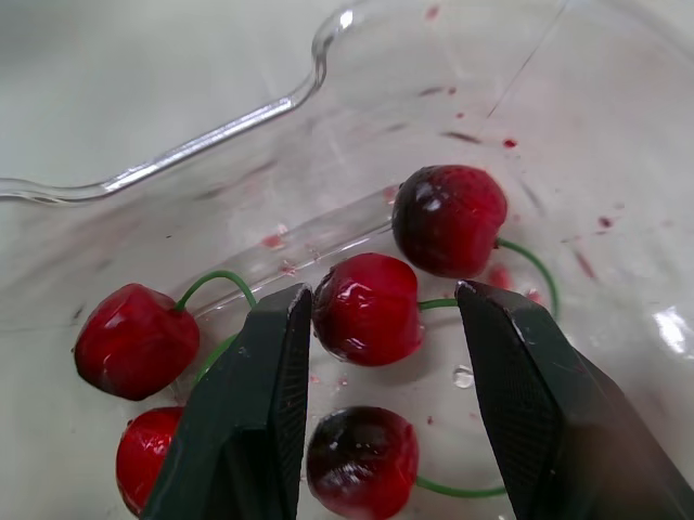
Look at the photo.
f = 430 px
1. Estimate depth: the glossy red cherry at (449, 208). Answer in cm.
Around 11.2 cm
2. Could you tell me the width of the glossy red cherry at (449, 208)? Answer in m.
Around 0.030 m
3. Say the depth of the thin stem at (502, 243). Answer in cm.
Around 12.9 cm
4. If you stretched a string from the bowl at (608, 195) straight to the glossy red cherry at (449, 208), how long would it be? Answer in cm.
Around 5.9 cm
